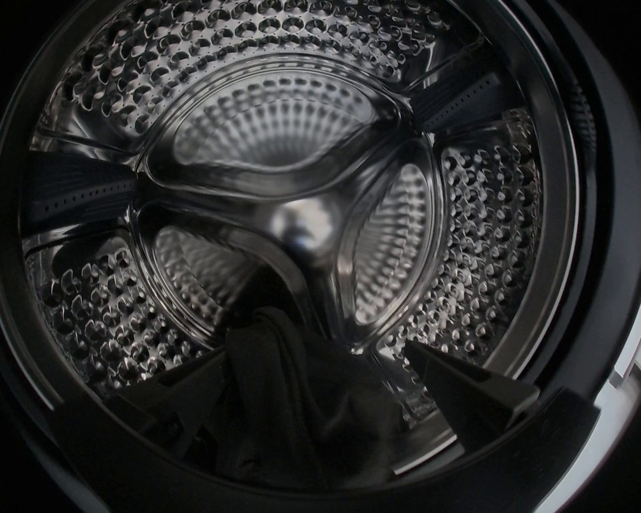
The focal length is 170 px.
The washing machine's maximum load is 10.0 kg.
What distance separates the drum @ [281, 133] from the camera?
191 millimetres
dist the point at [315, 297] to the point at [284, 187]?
145 millimetres
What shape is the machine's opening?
Round
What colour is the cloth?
The cloth is black.
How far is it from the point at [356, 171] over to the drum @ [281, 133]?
108 millimetres
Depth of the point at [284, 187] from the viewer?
181 millimetres
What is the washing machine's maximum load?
The washing machine's maximum load is 10.0 kg.
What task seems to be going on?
Loading or unloading laundry
